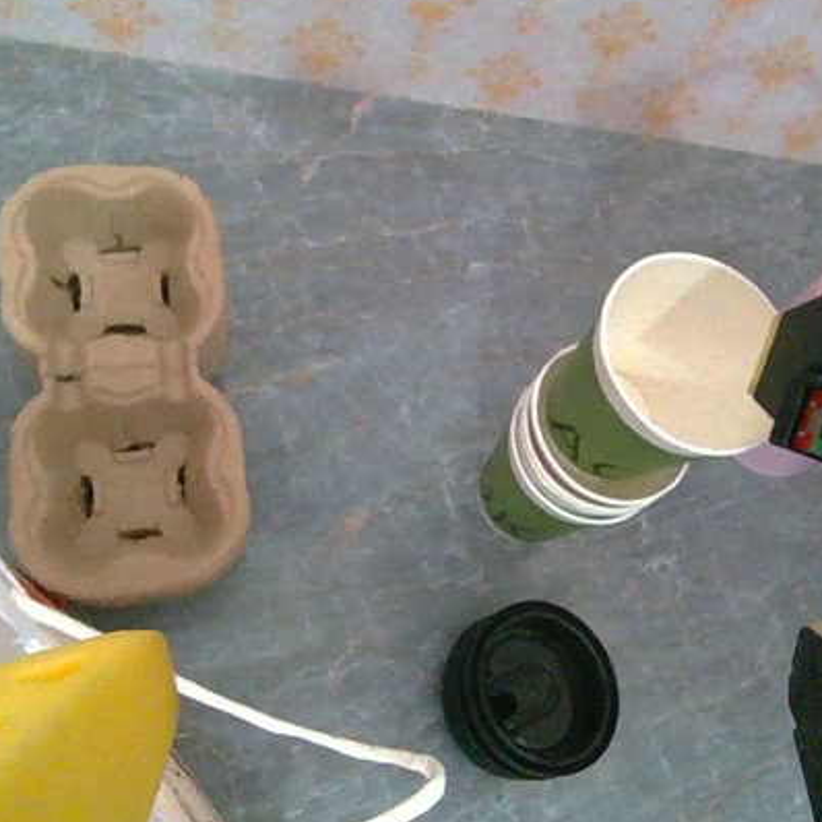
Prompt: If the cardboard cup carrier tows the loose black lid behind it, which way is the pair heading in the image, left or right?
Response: left

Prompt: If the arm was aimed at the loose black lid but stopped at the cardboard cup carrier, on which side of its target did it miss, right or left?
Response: left

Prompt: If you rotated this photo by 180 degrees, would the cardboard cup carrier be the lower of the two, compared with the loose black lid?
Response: yes

